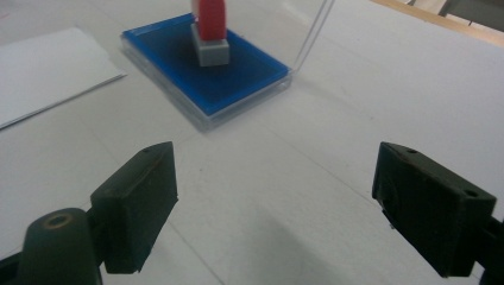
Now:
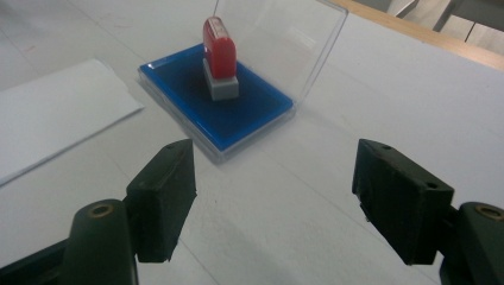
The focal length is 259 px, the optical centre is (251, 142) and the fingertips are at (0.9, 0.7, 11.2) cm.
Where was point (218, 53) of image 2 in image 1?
[207, 12]
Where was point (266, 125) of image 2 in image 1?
[259, 91]
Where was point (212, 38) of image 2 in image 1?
out of view
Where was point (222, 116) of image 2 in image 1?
[210, 82]
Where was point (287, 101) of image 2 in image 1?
[281, 68]
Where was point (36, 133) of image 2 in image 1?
[2, 97]
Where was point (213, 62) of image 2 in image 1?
[201, 23]
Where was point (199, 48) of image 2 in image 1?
[188, 17]
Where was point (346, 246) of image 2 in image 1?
[347, 218]
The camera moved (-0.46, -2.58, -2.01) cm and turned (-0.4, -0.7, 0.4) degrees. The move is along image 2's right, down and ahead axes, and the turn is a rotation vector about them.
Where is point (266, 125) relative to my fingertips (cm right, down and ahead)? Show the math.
Match in image 1: (259, 91)
Lens distortion: small
Without the rotation = (259, 91) rotated by (0.4, 0.7, -0.4) degrees = (262, 89)
Parallax in y = 89 - 125 = -36 px
Pixels from centre = 89 - 142 = -53 px
Depth = (focal length × move down - pixels from centre × move ahead) / parallax = (259 × (-2.58) - (-53) × (-2.01)) / (-36) = (-668.22 - 106.53) / (-36) = -774.75 / (-36) = 21.5 cm
Right of the camera = (x - centre x) × depth / focal length = (266 - 251) × 21.5 / 259 = 1.2 cm
Down from the camera = (y - centre y) × depth / focal length = (125 - 142) × 21.5 / 259 = -1.4 cm
Offset = (right, down, depth) - fingertips = (1.2, -1.4, 21.5) - (0.9, 0.7, 11.2) = (0.3, -2.1, 10.3) cm
Between the fingers? no
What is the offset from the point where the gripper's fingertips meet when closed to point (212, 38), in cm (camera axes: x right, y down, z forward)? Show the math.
Match in image 1: out of view, so can't triangulate
Depth by eye ≈ 19.8 cm
Right of the camera = (x - centre x) × depth / focal length = (212 - 251) × 19.8 / 259 = -3.0 cm
Down from the camera = (y - centre y) × depth / focal length = (38 - 142) × 19.8 / 259 = -8.0 cm
Offset = (right, down, depth) - fingertips = (-3.0, -8.0, 19.8) - (0.9, 0.7, 11.2) = (-3.9, -8.7, 8.6) cm
Between the fingers? no
